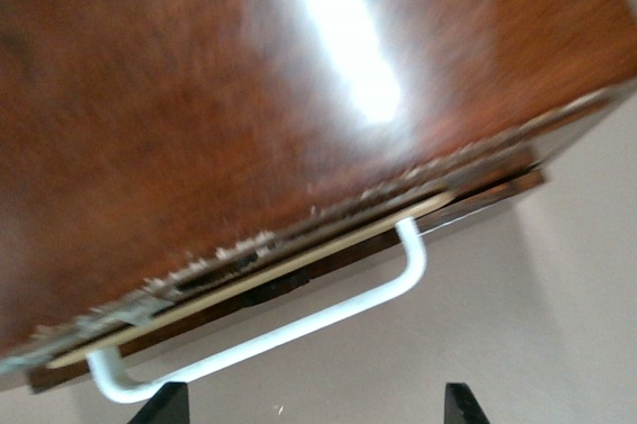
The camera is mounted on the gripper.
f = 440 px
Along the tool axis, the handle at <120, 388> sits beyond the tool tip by 24 millimetres.
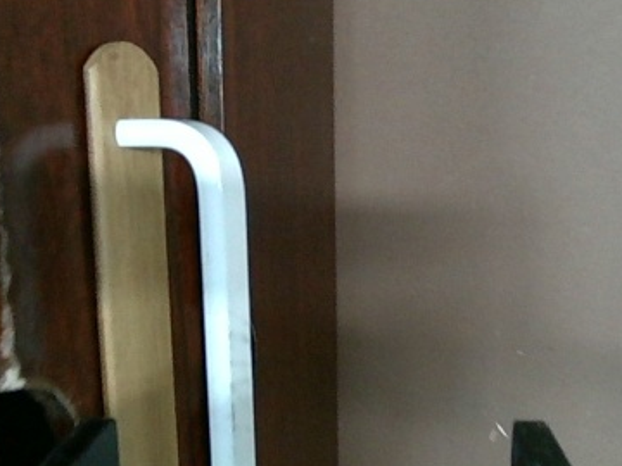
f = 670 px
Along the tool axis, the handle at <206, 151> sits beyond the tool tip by 16 millimetres.
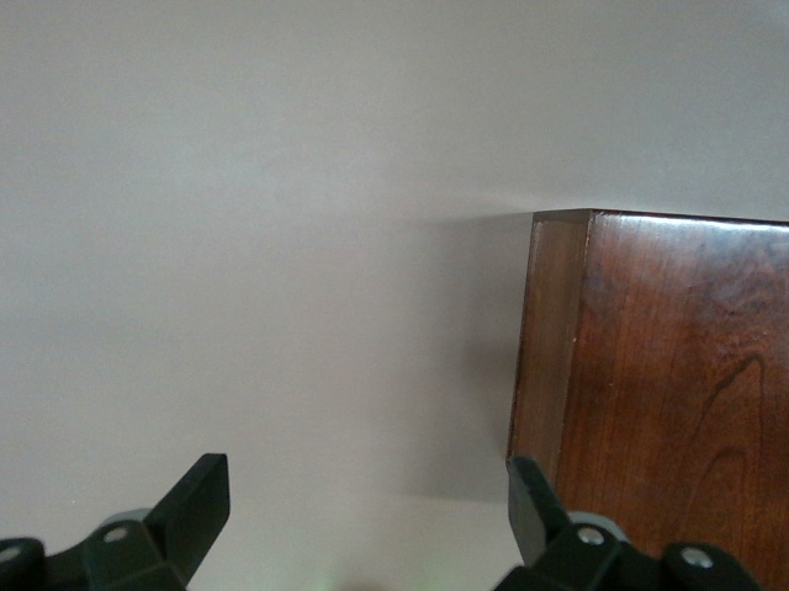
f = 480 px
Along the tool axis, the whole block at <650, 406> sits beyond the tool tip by 260 millimetres.
